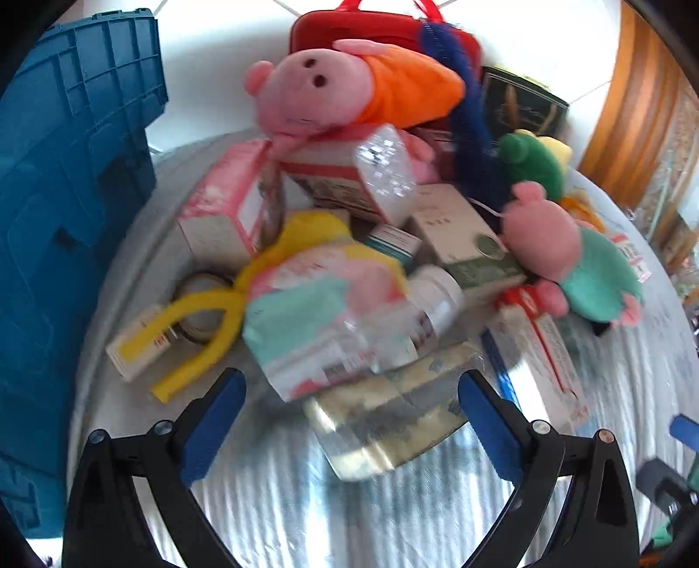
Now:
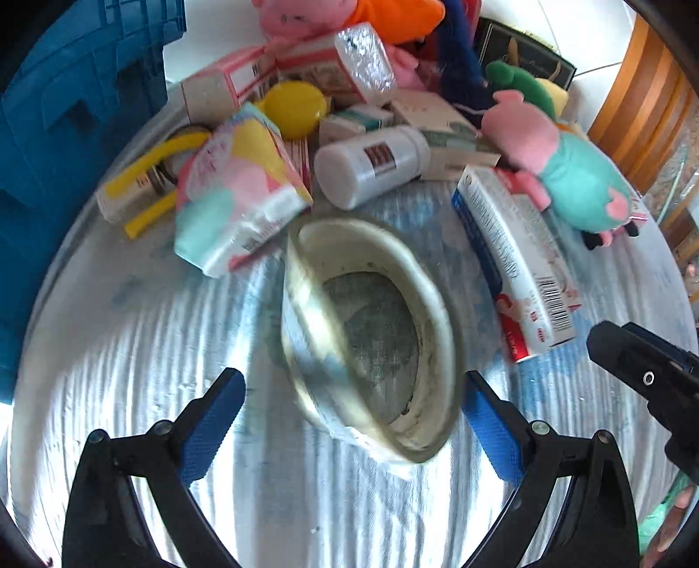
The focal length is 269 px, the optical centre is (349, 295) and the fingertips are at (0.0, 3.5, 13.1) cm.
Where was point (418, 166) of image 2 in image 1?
[453, 316]
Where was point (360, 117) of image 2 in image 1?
[385, 247]
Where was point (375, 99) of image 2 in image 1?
[397, 215]
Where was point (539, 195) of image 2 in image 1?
[558, 305]
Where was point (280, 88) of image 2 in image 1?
[298, 221]
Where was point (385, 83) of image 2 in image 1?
[407, 194]
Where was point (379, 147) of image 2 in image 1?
[420, 323]
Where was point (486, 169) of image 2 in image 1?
[519, 310]
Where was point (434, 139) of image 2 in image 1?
[464, 275]
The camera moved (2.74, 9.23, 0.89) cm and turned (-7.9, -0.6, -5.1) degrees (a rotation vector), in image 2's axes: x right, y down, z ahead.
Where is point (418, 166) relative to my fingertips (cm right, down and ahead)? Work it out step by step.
In image 1: (453, 316)
Lens distortion: too large to triangulate
Depth ≈ 18.0 cm
Right of the camera ≈ 5.2 cm
Down from the camera ≈ -9.7 cm
From the fingertips = (right, down, depth) − fingertips = (5.2, -9.7, 18.0) − (0.0, 3.5, 13.1) = (5.2, -13.2, 4.9) cm
Would closing now pinch that exact spot? no
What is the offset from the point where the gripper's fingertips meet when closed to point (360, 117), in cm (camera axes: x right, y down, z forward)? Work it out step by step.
In image 1: (385, 247)
Lens distortion: too large to triangulate
Depth ≈ 19.0 cm
Right of the camera ≈ 0.9 cm
Down from the camera ≈ -14.9 cm
From the fingertips = (right, down, depth) − fingertips = (0.9, -14.9, 19.0) − (0.0, 3.5, 13.1) = (0.9, -18.4, 5.9) cm
Would closing now pinch that exact spot? no
